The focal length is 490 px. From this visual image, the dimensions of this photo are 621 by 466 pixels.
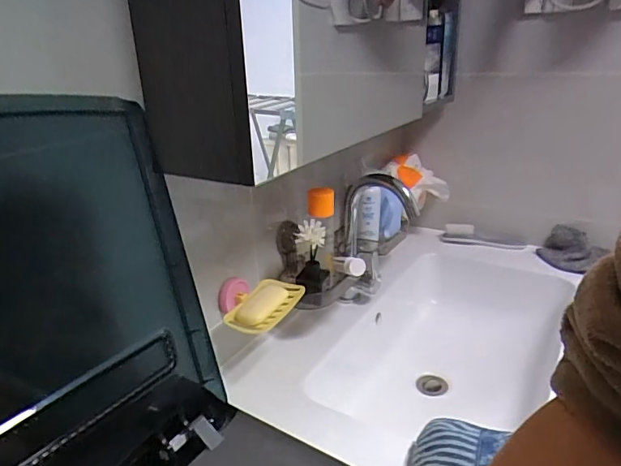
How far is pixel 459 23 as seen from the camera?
102.2 cm

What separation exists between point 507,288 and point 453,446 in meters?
0.61

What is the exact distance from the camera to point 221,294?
70.3 cm

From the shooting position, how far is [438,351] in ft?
3.22

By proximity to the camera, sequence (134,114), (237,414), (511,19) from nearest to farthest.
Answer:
(134,114) → (237,414) → (511,19)

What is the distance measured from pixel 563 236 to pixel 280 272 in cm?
64.4

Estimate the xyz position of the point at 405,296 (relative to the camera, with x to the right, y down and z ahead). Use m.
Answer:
(0.204, 0.136, 1.041)

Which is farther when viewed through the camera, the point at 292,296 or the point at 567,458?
the point at 292,296

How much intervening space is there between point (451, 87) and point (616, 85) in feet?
1.11

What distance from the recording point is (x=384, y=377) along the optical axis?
921mm

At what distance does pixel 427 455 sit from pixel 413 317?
1.632 feet

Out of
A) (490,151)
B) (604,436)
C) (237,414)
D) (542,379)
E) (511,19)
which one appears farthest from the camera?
(490,151)

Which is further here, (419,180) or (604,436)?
(419,180)

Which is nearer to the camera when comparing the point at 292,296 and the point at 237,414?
the point at 237,414

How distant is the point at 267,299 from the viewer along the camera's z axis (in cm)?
70.3

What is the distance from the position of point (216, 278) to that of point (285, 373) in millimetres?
207

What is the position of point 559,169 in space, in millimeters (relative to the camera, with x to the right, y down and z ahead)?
(574, -147, 1119)

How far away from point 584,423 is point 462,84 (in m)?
1.01

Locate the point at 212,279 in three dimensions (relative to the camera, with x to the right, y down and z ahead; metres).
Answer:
(-0.155, 0.074, 0.769)

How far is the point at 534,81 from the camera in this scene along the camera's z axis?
0.94 metres

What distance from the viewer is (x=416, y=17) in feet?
3.37

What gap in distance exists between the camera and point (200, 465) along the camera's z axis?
45.1 cm

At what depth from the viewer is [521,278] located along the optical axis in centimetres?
106.9
